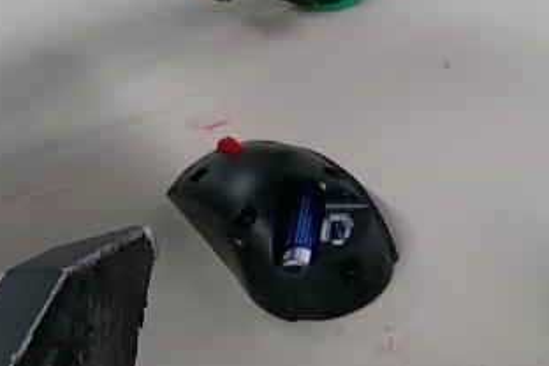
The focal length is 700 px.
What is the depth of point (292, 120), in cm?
36.0
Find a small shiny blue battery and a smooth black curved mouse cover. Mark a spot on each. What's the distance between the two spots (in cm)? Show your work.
Small shiny blue battery: at (303, 226), depth: about 25.6 cm
Smooth black curved mouse cover: at (241, 196), depth: about 26.7 cm
Difference across the image: about 2.6 cm
Depth difference = 26.7 - 25.6 = 1.1 cm
Straight-line distance = sqrt(difference across the image^2 + depth difference^2) = sqrt(2.6^2 + 1.1^2) = 2.8 cm
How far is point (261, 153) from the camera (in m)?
0.28
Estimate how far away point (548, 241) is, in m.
0.27
